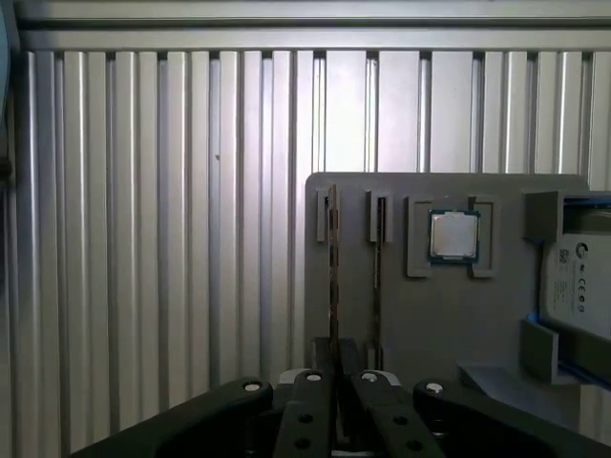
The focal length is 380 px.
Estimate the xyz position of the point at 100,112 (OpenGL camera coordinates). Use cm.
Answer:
(-15.6, 9.2, -28.4)

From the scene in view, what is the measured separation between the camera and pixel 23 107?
0.933ft

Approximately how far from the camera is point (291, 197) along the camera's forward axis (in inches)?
11.12

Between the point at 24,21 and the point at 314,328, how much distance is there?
319mm

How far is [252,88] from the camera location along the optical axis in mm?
281

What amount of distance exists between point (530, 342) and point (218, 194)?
0.25m

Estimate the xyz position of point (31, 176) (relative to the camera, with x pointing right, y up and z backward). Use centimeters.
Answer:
(-21.0, 4.3, -28.6)

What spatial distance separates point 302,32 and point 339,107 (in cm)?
6.2

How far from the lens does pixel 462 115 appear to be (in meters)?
0.28

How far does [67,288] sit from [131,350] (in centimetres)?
6.9

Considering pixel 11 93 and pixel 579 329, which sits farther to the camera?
pixel 11 93

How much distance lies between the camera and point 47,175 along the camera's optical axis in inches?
11.27

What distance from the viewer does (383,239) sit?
269 mm

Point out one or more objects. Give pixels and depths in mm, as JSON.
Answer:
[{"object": "grey holder", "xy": [449, 324], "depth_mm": 277}]

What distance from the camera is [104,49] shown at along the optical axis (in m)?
0.28

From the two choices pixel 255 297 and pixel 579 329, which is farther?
pixel 255 297

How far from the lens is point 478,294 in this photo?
0.28 m
